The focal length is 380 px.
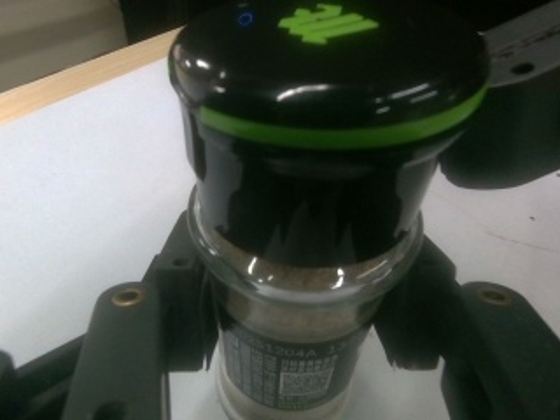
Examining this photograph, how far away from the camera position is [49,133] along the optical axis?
0.751 ft

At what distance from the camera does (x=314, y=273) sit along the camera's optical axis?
56 millimetres

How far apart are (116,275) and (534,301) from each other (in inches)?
6.50

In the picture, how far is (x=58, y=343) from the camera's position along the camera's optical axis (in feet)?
0.418

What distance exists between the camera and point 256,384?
7.7cm

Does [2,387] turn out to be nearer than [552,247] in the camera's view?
Yes

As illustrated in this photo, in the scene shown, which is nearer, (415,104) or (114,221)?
(415,104)

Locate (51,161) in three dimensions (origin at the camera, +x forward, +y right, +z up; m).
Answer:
(0.207, -0.131, 0.028)

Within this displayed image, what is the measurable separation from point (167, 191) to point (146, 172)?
0.86 inches

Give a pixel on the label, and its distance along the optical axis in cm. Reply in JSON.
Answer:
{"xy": [287, 371], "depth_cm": 7.1}

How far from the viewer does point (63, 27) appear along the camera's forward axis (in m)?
1.304

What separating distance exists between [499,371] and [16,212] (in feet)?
0.660

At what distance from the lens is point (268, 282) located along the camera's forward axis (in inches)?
2.23

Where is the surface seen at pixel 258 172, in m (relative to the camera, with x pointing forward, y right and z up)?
(0.046, -0.003, 0.005)

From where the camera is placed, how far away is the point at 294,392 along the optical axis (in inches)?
2.99

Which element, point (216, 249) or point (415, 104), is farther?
point (216, 249)

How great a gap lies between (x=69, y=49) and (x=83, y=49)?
0.061 metres

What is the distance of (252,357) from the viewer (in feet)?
0.233
